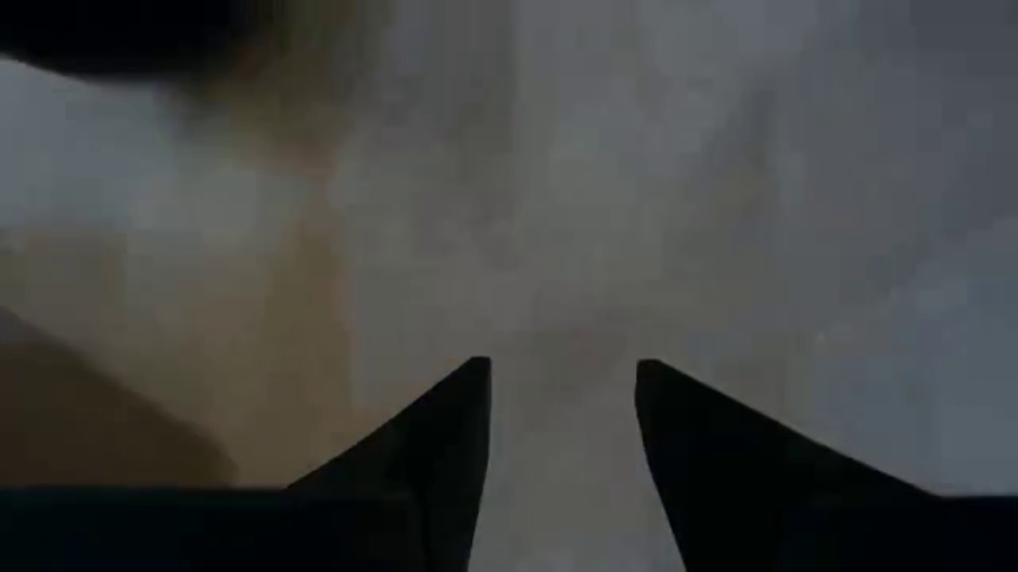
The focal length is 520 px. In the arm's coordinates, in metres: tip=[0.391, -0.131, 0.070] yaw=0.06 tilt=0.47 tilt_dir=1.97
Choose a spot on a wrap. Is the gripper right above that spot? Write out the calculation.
Wrap: pixel (557, 239)
Spot straight below the gripper: (575, 365)
Gap right in the picture ≈ -0.005 m
Gap up in the picture ≈ 0.041 m
Picture right, in the arm's axes = (cos(yaw), sin(yaw)) = (cos(0.06), sin(0.06)) = (0.998, 0.060)
Picture up, in the arm's axes = (-sin(yaw), cos(yaw)) = (-0.060, 0.998)
Move = gap right × picture right + gap up × picture up = -0.005 × (0.998, 0.060) + 0.041 × (-0.060, 0.998) = (-0.007, 0.041) m
Goal = tip + move = (0.391, -0.131) + (-0.007, 0.041) = (0.384, -0.090) m
Length of the move = √((-0.007)² + 0.041²) = 0.042 m
Lined up (within 0.02 m)? 0.042 ≥ 0.02, so no
